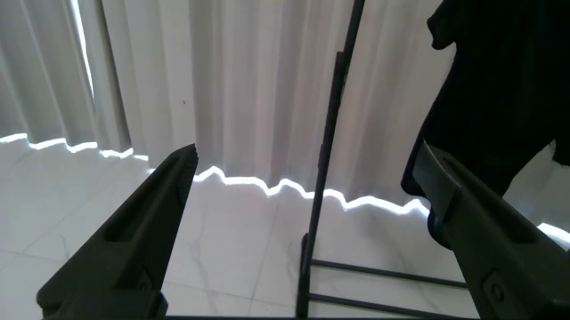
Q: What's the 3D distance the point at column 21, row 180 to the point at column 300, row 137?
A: 4.1 feet.
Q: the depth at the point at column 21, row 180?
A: 4.1 feet.
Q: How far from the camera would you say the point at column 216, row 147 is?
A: 4.6 feet.
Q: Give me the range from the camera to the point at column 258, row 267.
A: 3.3 feet.
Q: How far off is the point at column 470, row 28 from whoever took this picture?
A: 2.0 feet.
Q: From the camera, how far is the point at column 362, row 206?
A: 4.5 feet.
